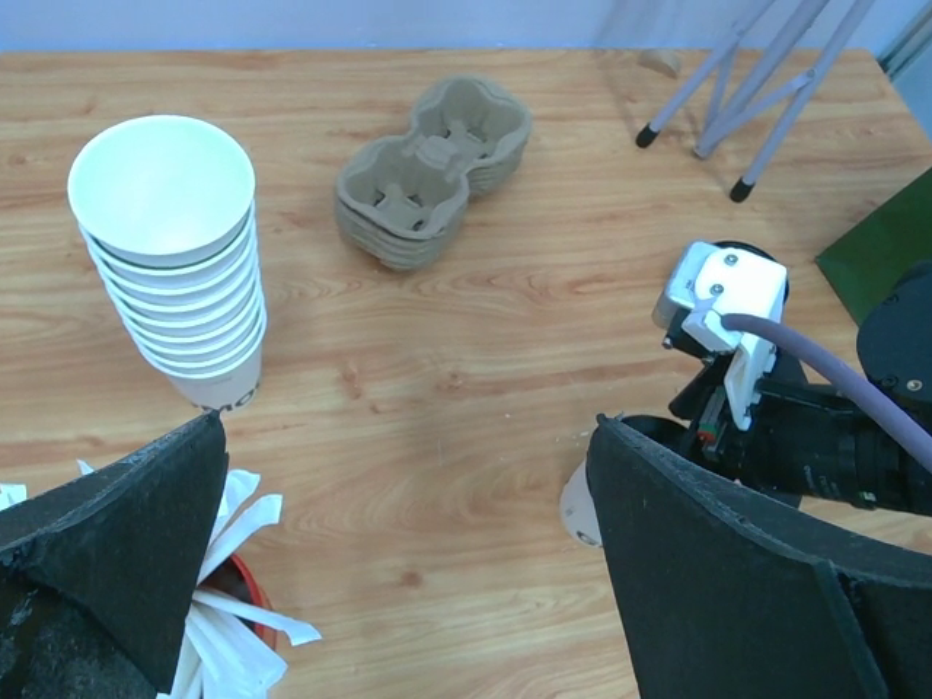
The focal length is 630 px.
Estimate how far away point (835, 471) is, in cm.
28.1
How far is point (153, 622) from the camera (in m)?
0.106
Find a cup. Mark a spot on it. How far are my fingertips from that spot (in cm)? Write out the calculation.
Where the fingertips would meet: at (407, 429), depth ≈ 14.9 cm
Cup: at (163, 175), depth ≈ 34.8 cm
Ahead = object depth - fingertip depth = 34.8 - 14.9 = 19.9 cm
Right of the fingertips ≈ -13.7 cm
Down from the fingertips ≈ -11.7 cm
Distance = sqrt(ahead^2 + right^2 + down^2) = sqrt(19.9^2 + (-13.7)^2 + (-11.7)^2) = 26.8 cm
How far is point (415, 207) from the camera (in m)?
0.586
